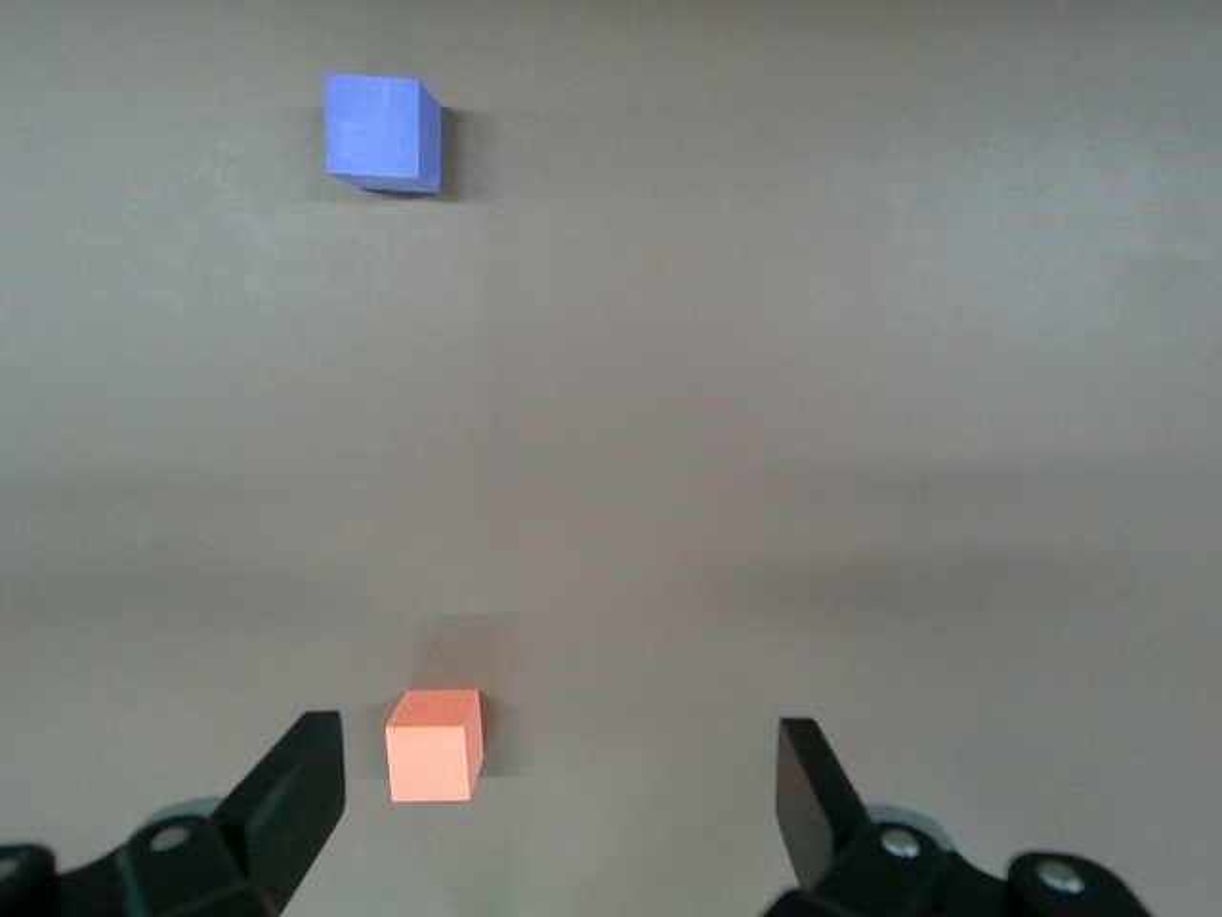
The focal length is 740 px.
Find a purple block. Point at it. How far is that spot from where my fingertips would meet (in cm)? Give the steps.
Where the fingertips would meet: pixel (567, 730), depth ≈ 16.4 cm
Purple block: pixel (382, 132), depth ≈ 46.8 cm
Ahead = object depth − fingertip depth = 46.8 − 16.4 = 30.4 cm
Right of the fingertips ≈ -13.8 cm
Down from the fingertips ≈ -26.9 cm
Distance = √(ahead² + right² + down²) = √(30.4² + (-13.8)² + (-26.9)²) = 42.9 cm
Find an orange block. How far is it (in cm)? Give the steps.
Pixel: (434, 744)
Edges: (435, 688), (435, 801)
Size in the image = 801 − 688 = 113 px
Physical size ≈ 8.4 cm
Depth = focal length × physical size ÷ size in the image = 740 × 8.4 ÷ 113 = 55.0 cm
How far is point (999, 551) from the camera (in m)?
0.584
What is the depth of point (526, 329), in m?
0.550
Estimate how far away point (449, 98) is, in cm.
51.9
